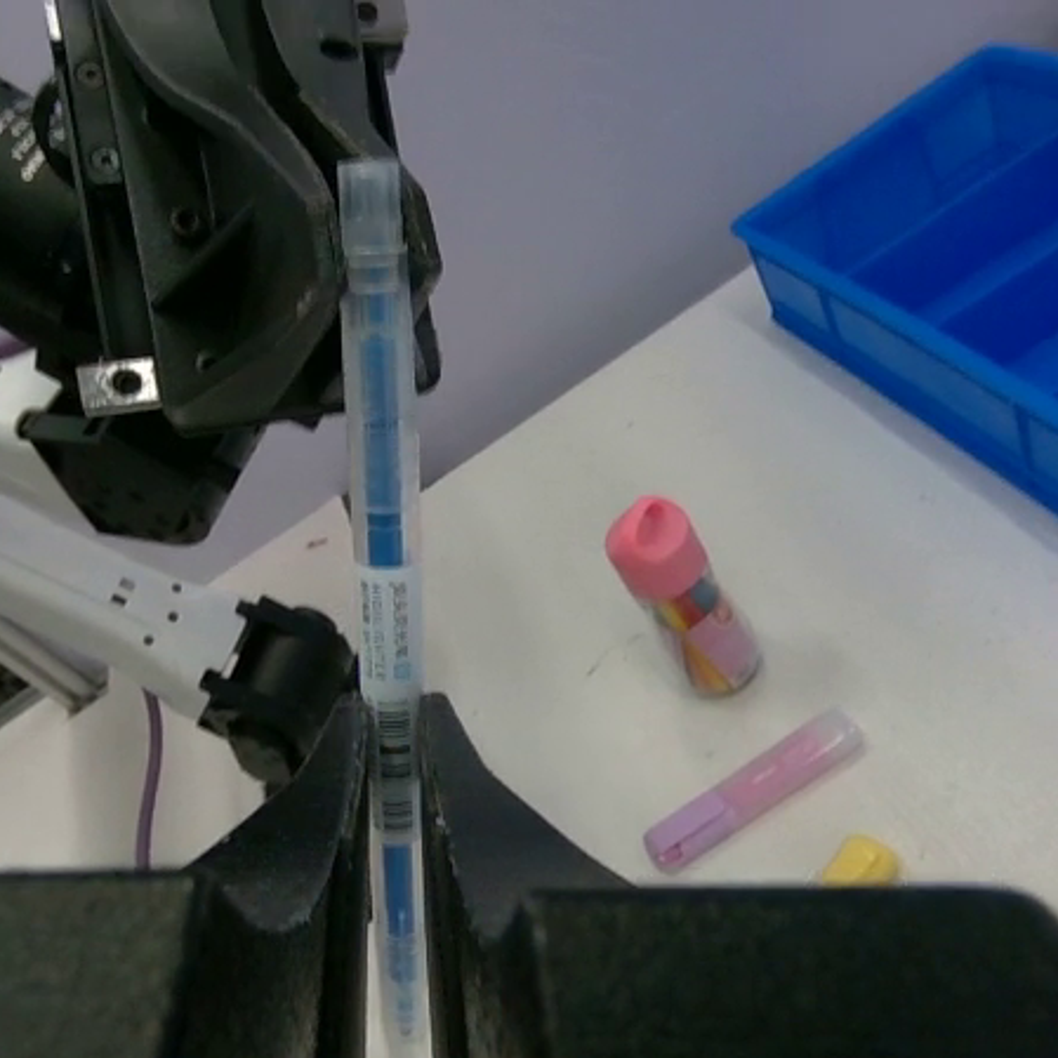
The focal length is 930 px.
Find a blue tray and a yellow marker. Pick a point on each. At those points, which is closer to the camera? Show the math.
Blue tray: at (957, 253), depth ~ 57.1 cm
Yellow marker: at (863, 861), depth ~ 40.3 cm
Compare the depths: 40.3 < 57.1
Closer to the camera: yellow marker
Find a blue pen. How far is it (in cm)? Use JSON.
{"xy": [375, 307], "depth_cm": 11.8}
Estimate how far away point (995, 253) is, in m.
0.577
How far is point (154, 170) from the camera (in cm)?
17.7
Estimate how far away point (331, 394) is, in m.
0.176
